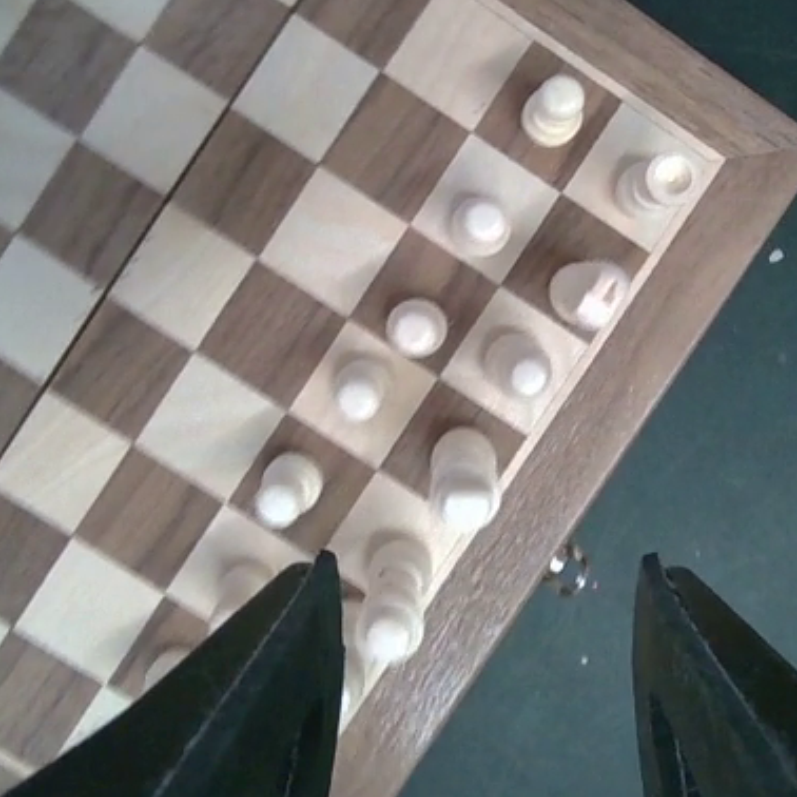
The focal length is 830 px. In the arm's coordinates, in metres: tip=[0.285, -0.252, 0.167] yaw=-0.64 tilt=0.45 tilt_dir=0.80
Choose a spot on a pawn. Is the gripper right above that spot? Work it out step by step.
Pawn: at (555, 110)
Spot straight below the gripper: (471, 473)
Offset right in the image ≈ 0.022 m
Offset up in the image ≈ 0.085 m
Image right, in the arm's axes = (cos(yaw), sin(yaw)) = (cos(-0.64), sin(-0.64)) = (0.802, -0.597)
Image up, in the arm's axes = (-sin(yaw), cos(yaw)) = (0.597, 0.802)
Move = offset right × image right + offset up × image up = 0.022 × (0.802, -0.597) + 0.085 × (0.597, 0.802) = (0.068, 0.055) m
Goal = tip + move = (0.285, -0.252) + (0.068, 0.055) = (0.353, -0.197) m
Distance to move = √(0.068² + 0.055²) = 0.087 m
Lined up (within 0.02 m)? 0.087 ≥ 0.02, so no
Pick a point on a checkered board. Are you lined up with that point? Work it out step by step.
Checkered board: at (95, 304)
Spot straight below the gripper: (471, 473)
Offset right in the image ≈ -0.100 m
Offset up in the image ≈ 0.038 m
Image right, in the arm's axes = (cos(yaw), sin(yaw)) = (cos(-0.64), sin(-0.64)) = (0.802, -0.597)
Image up, in the arm's axes = (-sin(yaw), cos(yaw)) = (0.597, 0.802)
Move = offset right × image right + offset up × image up = -0.100 × (0.802, -0.597) + 0.038 × (0.597, 0.802) = (-0.058, 0.090) m
Goal = tip + move = (0.285, -0.252) + (-0.058, 0.090) = (0.227, -0.162) m
Distance to move = √((-0.058)² + 0.090²) = 0.107 m
Lined up (within 0.02 m)? 0.107 ≥ 0.02, so no
